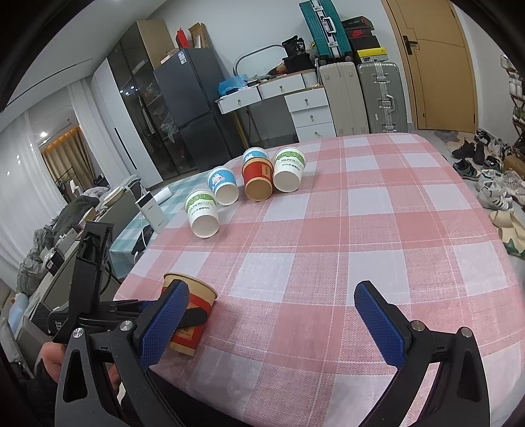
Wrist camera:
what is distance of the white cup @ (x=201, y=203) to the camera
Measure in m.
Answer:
0.38
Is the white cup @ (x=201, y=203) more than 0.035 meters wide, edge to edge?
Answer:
Yes.
